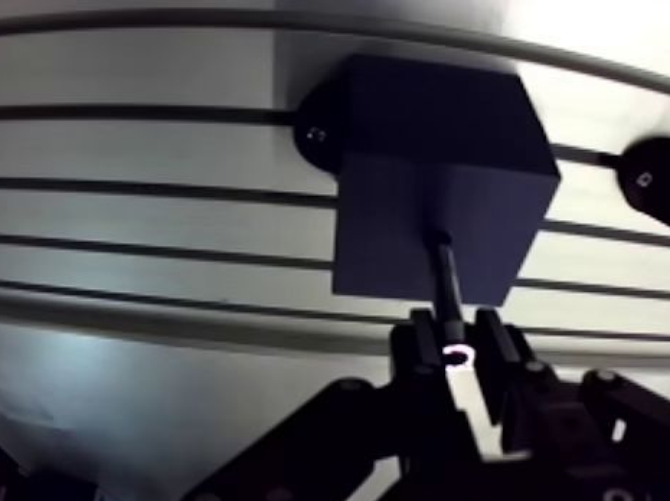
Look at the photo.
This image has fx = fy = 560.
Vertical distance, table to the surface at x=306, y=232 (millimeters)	0
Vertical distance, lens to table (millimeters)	217
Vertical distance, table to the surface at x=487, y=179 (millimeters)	71
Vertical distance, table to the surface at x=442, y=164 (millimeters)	71
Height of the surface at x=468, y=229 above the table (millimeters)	71
